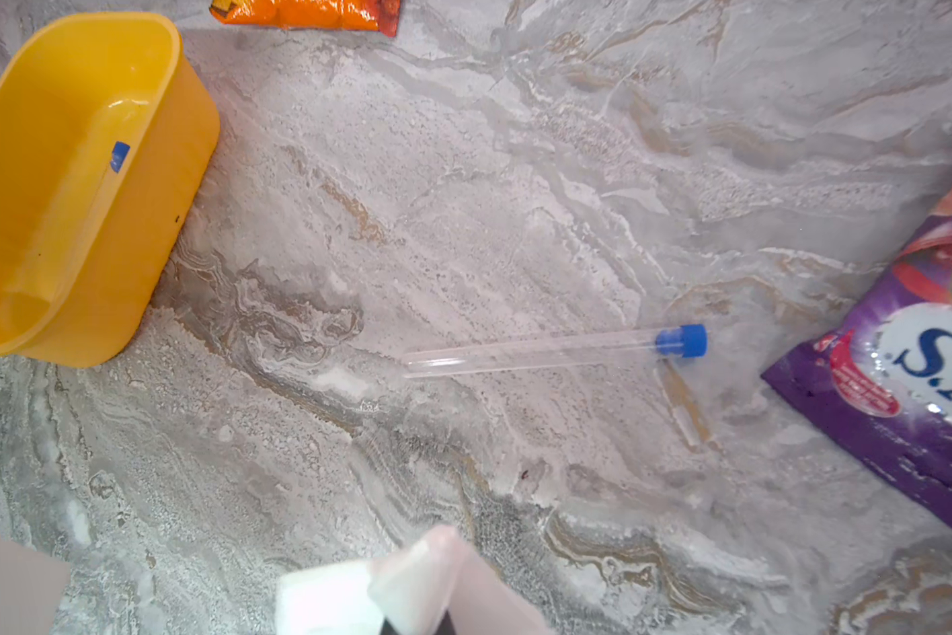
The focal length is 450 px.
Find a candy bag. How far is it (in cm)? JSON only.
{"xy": [263, 7], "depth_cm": 35.2}
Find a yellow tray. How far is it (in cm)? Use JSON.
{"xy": [35, 257], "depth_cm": 36.9}
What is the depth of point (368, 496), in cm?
25.7
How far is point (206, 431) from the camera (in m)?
0.293
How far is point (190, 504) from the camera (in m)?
0.282
